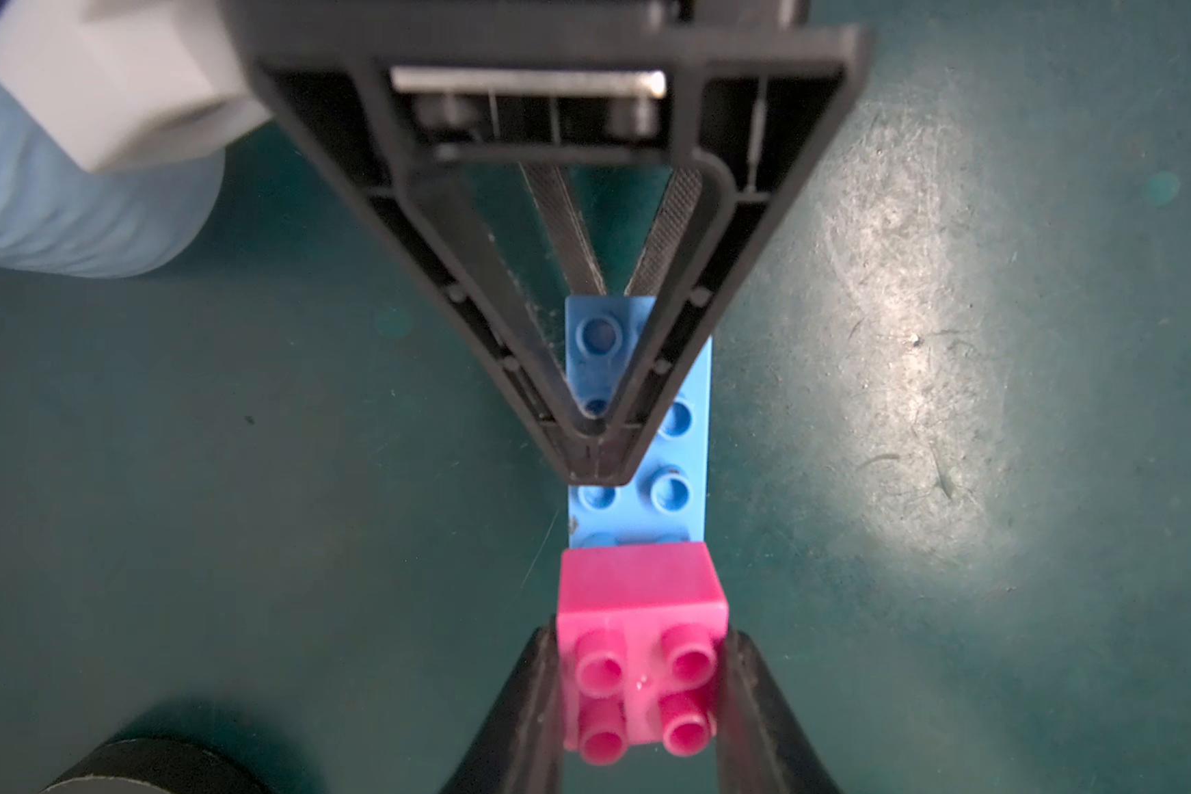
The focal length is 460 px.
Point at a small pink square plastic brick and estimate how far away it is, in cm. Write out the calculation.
Pixel: (640, 608)
Edges: (561, 659), (720, 647)
Size in the image = sqrt((720 - 561)^2 + (659 - 647)^2) = 159 px
Physical size ≈ 2.9 cm
Distance from the camera = focal length * physical size / size in the image = 460 * 2.9 / 159 = 8.4 cm
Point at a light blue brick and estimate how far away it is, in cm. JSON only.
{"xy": [649, 511], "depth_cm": 10.4}
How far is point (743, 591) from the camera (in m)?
0.191
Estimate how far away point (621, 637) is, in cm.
8.4
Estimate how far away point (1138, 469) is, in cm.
18.0
